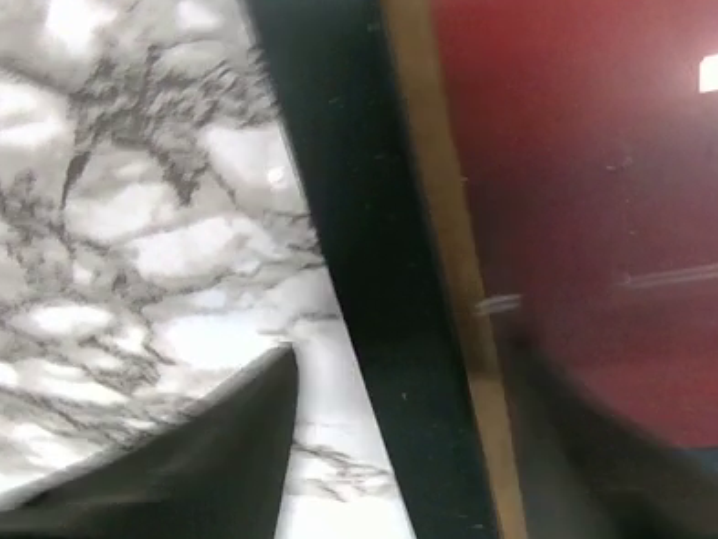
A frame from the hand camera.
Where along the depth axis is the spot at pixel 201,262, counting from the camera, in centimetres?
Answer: About 16.0 cm.
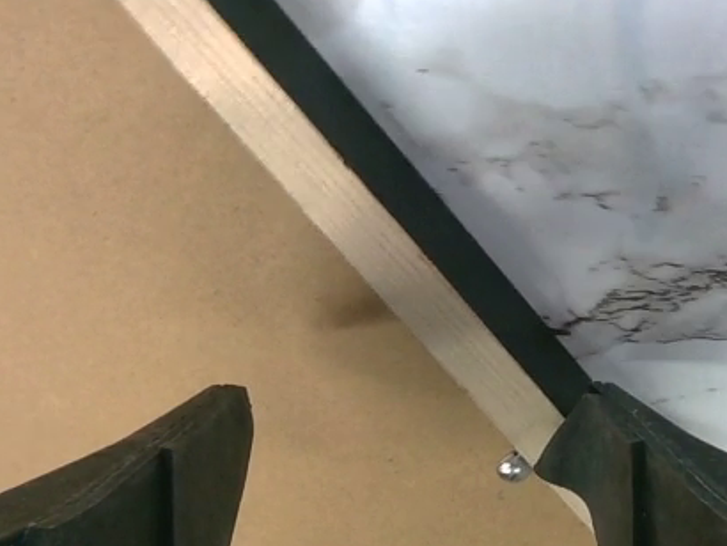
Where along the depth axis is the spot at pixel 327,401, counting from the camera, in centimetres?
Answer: About 17.8 cm.
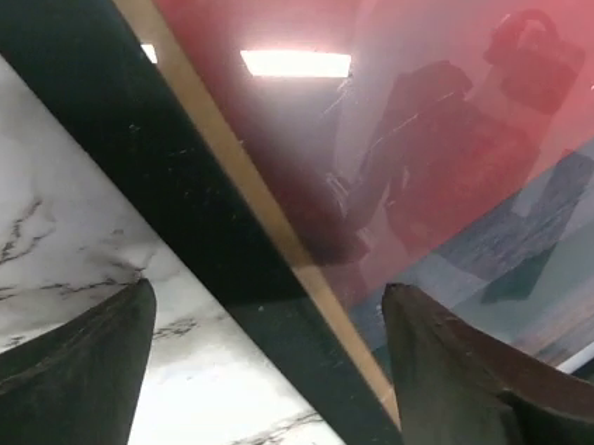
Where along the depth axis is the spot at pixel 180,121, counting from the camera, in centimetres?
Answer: About 12.3 cm.
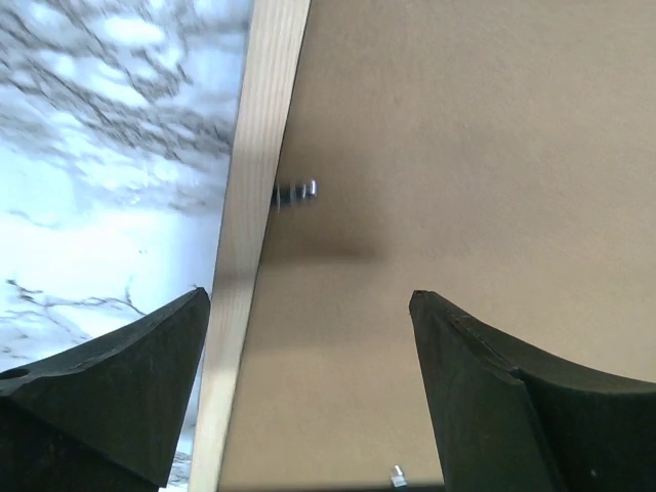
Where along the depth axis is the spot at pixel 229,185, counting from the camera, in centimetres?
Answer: About 15.7 cm.
